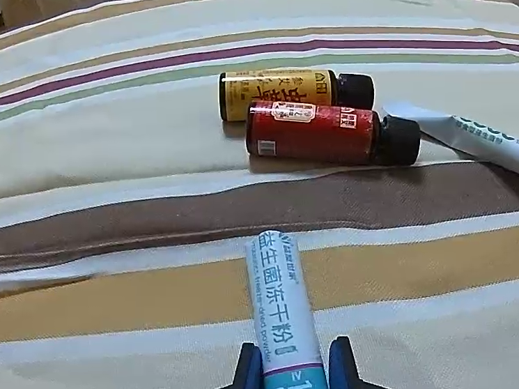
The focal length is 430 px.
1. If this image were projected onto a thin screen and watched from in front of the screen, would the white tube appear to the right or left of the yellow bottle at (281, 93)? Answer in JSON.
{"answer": "right"}
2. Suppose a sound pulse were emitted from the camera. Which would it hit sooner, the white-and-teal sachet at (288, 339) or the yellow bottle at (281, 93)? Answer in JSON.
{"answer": "the white-and-teal sachet"}
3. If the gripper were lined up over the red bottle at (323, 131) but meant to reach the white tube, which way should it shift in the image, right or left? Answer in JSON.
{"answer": "right"}
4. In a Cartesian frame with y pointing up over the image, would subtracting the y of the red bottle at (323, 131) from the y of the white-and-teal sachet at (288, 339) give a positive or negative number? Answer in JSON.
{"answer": "negative"}
